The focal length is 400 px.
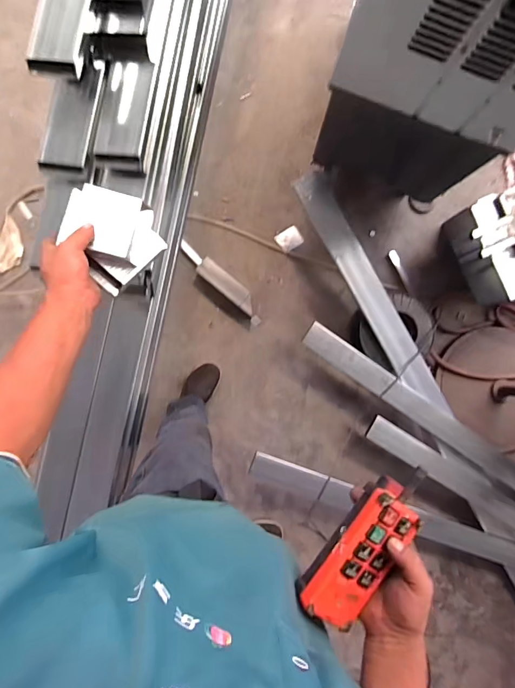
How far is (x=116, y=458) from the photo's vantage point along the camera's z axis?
0.955 meters

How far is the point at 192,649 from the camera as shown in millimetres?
242

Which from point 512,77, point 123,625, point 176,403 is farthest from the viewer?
point 176,403

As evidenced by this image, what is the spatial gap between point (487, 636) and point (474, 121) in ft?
5.542

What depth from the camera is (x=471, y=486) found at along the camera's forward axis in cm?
139.4

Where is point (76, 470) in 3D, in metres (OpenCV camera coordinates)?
(-0.439, 0.306, 0.974)

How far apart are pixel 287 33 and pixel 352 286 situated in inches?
38.93

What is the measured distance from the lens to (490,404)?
1.412 meters

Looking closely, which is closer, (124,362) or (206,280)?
(124,362)

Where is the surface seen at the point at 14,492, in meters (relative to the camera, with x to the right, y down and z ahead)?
(-0.207, 0.126, 0.342)

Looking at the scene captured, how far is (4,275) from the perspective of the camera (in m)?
1.409

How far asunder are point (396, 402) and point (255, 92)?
48.13 inches

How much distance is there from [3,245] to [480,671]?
7.431ft

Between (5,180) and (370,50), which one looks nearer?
(370,50)

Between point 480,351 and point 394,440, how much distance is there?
0.424 m

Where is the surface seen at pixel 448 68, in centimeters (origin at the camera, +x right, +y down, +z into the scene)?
(38.4, -55.3, 80.8)

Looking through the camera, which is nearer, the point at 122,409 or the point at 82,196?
the point at 82,196

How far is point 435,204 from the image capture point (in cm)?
147.7

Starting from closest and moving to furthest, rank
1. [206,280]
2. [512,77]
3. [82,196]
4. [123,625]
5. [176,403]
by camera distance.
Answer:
[123,625] → [82,196] → [512,77] → [176,403] → [206,280]

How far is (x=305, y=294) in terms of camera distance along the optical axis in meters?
1.463

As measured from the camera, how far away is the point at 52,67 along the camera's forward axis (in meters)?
0.731

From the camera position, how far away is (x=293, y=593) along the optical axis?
459 millimetres
